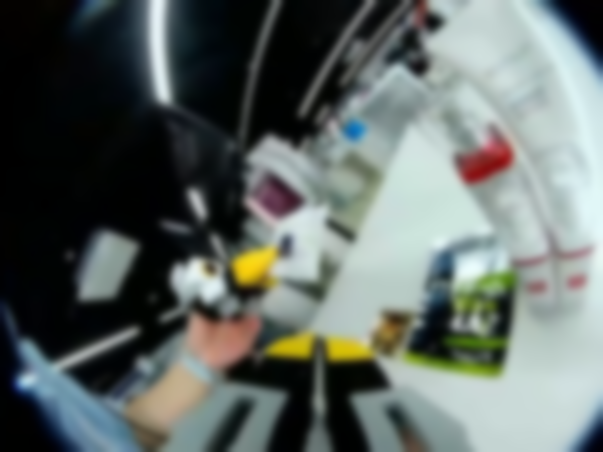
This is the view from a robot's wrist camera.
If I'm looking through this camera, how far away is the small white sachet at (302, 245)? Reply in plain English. In camera coordinates, the small white sachet at (302, 245) has a depth of 173 mm.
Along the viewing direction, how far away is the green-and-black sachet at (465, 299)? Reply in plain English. The depth of the green-and-black sachet at (465, 299) is 144 mm.
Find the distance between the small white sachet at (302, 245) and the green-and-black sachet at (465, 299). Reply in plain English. The small white sachet at (302, 245) and the green-and-black sachet at (465, 299) sit about 167 mm from each other.
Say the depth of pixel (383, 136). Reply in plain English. The depth at pixel (383, 136) is 1098 mm.
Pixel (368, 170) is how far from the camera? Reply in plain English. Along the camera's viewing axis, pixel (368, 170) is 3117 mm out.
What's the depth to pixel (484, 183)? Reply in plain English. From where the picture was taken, pixel (484, 183) is about 73 mm away.
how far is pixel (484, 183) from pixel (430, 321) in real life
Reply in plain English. In the real scene, pixel (430, 321) and pixel (484, 183) are separated by 162 mm, point to point.
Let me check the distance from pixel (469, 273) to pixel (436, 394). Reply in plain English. The distance of pixel (469, 273) from pixel (436, 394) is about 125 mm.
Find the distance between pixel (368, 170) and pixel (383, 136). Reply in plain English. The real-world distance between pixel (368, 170) and pixel (383, 136) is approximately 2129 mm.
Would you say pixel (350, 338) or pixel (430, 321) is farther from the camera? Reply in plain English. Of pixel (350, 338) and pixel (430, 321), the one farther from the camera is pixel (350, 338).
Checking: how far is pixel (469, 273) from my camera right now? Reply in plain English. The z-distance from the camera to pixel (469, 273) is 157 mm.
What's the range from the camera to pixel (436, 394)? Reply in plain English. Relative to the camera, pixel (436, 394) sits at a depth of 104 mm.
